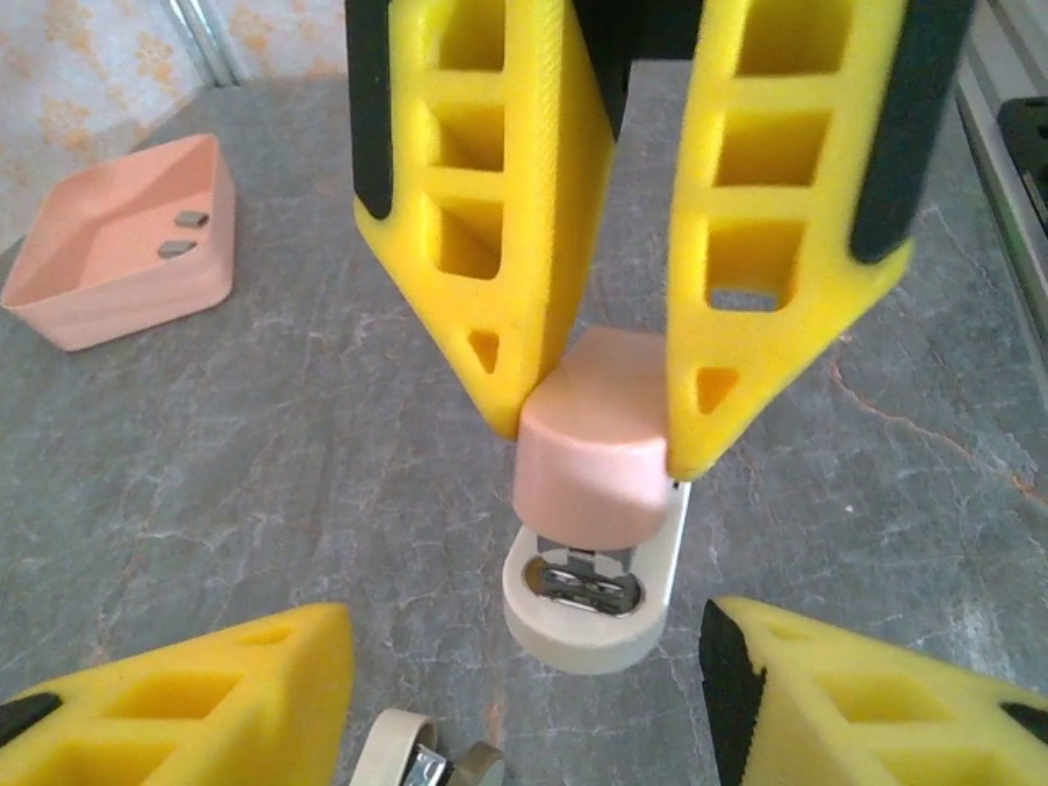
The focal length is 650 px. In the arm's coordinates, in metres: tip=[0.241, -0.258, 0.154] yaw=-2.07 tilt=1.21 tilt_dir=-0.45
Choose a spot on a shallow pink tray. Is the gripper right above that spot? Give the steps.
Shallow pink tray: pixel (118, 298)
Going straight down, the gripper lands at: (532, 652)
Error right in the picture ≈ -0.267 m
Error up in the picture ≈ 0.271 m
Picture right, in the arm's axes = (cos(yaw), sin(yaw)) = (cos(-2.07), sin(-2.07)) = (-0.479, -0.878)
Picture up, in the arm's axes = (-sin(yaw), cos(yaw)) = (0.878, -0.479)
Move = error right × picture right + error up × picture up = -0.267 × (-0.479, -0.878) + 0.271 × (0.878, -0.479) = (0.366, 0.105) m
Goal = tip + move = (0.241, -0.258) + (0.366, 0.105) = (0.607, -0.153) m
Length of the move = √(0.366² + 0.105²) = 0.381 m
Lined up (within 0.02 m)? 0.381 ≥ 0.02, so no
